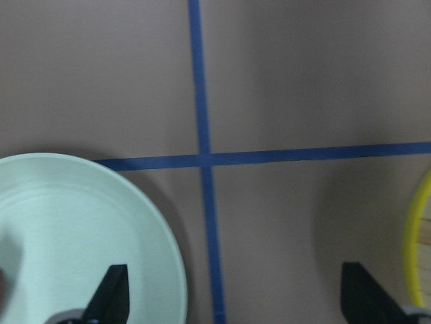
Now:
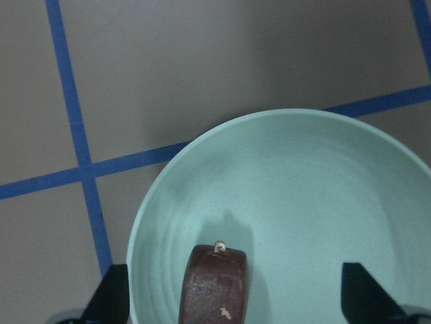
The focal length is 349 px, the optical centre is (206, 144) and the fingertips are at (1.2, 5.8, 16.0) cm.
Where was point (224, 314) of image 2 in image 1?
out of view
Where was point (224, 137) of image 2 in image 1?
[11, 168]
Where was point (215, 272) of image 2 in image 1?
out of view
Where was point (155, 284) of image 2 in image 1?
out of view
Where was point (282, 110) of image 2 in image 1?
[59, 155]
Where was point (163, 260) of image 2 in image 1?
out of view
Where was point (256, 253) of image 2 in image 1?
[25, 270]
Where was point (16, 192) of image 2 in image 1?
out of view
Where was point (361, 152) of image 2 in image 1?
[125, 199]
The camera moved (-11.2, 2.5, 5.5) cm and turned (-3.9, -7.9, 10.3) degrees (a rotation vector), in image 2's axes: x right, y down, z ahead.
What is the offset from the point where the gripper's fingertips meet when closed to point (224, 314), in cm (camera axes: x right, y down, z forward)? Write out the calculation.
Match in image 1: out of view, so can't triangulate
Depth by eye ≈ 18.6 cm
Right of the camera = (x - centre x) * depth / focal length = (224 - 206) * 18.6 / 349 = 1.0 cm
Down from the camera = (y - centre y) * depth / focal length = (314 - 144) * 18.6 / 349 = 9.1 cm
Offset = (right, down, depth) - fingertips = (1.0, 9.1, 18.6) - (1.2, 5.8, 16.0) = (-0.2, 3.3, 2.6) cm
If I closed now, would that point be between the fingertips? no
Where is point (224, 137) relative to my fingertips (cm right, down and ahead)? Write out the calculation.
Match in image 1: (11, 168)
Lens distortion: small
Corrected for the turn = (11, 168) rotated by (3.9, 7.9, -10.3) degrees = (75, 172)
Parallax in x = 75 - 224 = -149 px
Pixels from centre = 75 - 206 = -131 px
Depth = (focal length * move right - pixels from centre * move ahead) / parallax = (349 * (-11.2) - (-131) * 5.5) / (-149) = (-3908.8 - (-720.5)) / (-149) = -3188.3 / (-149) = 21.4 cm
Right of the camera = (x - centre x) * depth / focal length = (224 - 206) * 21.4 / 349 = 1.1 cm
Down from the camera = (y - centre y) * depth / focal length = (137 - 144) * 21.4 / 349 = -0.4 cm
Offset = (right, down, depth) - fingertips = (1.1, -0.4, 21.4) - (1.2, 5.8, 16.0) = (-0.1, -6.2, 5.4) cm
If I closed now, would that point be between the fingertips? no
